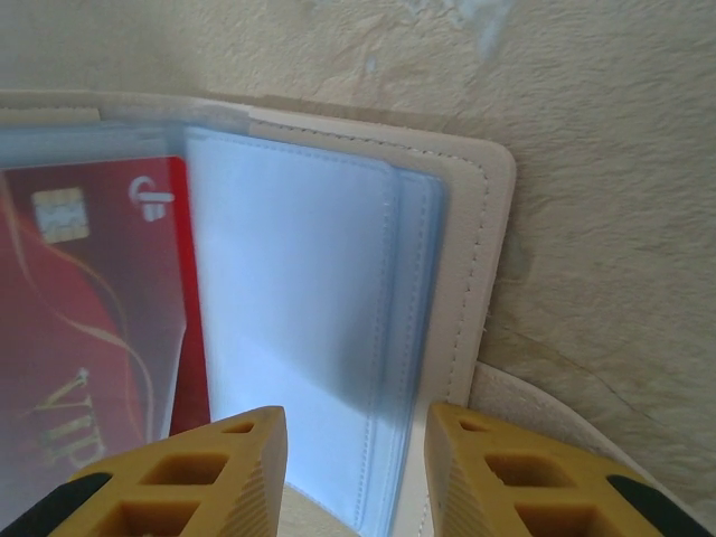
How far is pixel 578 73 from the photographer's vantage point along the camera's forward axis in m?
0.063

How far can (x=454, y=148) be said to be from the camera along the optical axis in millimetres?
76

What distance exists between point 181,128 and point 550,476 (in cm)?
10.5

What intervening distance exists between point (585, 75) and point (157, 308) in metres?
0.104

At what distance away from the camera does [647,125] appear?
0.199 feet

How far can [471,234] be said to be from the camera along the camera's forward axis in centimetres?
7.8

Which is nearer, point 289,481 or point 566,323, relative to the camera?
point 566,323

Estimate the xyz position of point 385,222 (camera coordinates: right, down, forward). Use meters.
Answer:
(0.006, -0.008, 0.084)

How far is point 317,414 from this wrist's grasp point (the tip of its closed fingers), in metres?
0.020

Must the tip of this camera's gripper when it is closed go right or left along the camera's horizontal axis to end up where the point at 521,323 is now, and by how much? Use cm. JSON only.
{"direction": "right", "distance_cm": 2.9}

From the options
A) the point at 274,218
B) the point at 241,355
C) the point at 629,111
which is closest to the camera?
the point at 629,111

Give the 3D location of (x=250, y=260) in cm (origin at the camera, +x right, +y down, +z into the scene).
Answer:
(-2.5, -0.1, 10.5)

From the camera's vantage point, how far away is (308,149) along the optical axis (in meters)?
0.089

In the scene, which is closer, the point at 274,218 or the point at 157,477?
the point at 157,477

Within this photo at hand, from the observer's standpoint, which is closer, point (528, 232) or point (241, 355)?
point (528, 232)

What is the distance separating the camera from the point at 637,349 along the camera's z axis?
0.070 meters

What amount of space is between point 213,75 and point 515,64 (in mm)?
70

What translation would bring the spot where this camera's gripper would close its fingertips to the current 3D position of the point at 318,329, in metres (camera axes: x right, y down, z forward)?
(-0.009, -0.019, 0.007)

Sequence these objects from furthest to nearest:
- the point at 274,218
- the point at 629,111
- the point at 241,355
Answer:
the point at 241,355 > the point at 274,218 > the point at 629,111

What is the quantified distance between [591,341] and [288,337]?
65 mm

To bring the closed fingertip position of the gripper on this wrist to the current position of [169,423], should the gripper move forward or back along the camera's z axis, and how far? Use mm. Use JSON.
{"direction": "forward", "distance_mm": 34}

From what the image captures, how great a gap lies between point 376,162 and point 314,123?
0.057 feet

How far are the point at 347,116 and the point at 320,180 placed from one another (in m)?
0.014

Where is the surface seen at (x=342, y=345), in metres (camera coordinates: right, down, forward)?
(-0.003, 0.018, 0.099)

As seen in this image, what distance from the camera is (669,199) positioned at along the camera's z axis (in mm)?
62

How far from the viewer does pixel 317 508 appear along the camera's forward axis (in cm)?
13.2

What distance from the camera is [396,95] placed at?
0.080 metres
